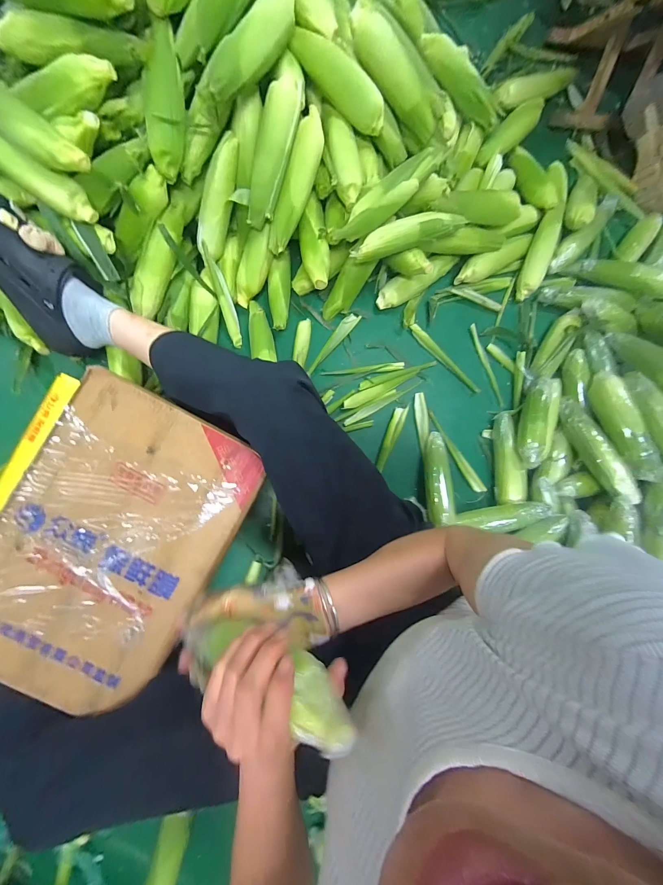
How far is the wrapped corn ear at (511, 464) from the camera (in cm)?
66.7
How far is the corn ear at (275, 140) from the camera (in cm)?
54.9
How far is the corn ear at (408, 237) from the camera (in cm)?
58.8
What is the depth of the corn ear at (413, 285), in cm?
69.0
